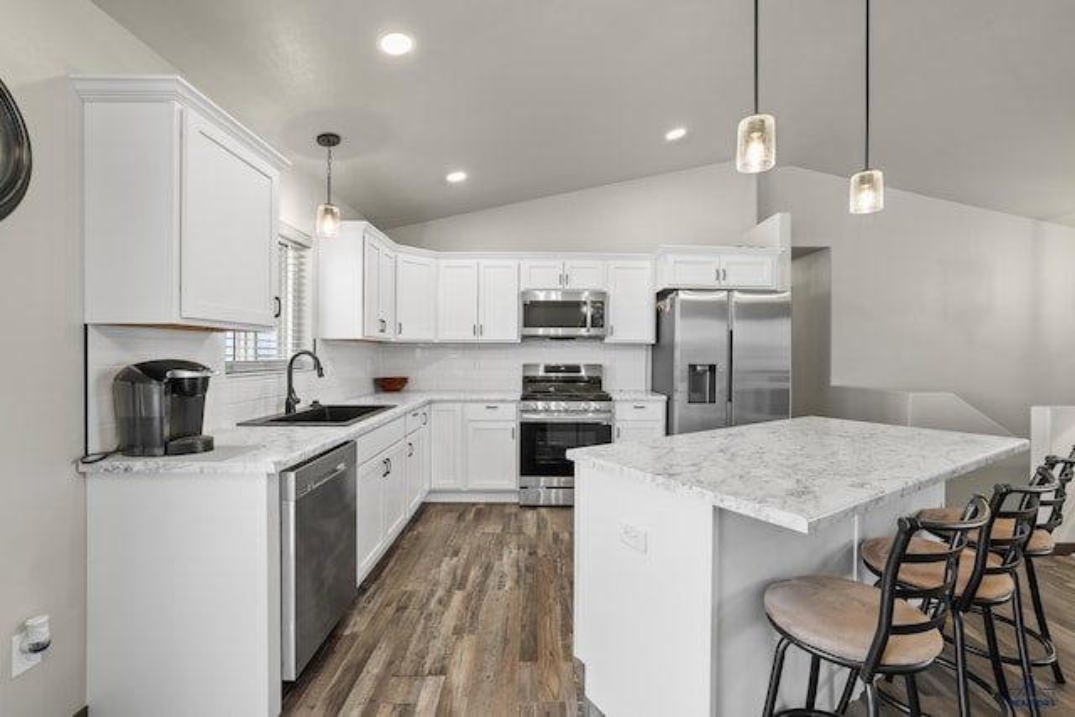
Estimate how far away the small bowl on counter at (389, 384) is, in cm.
435.0
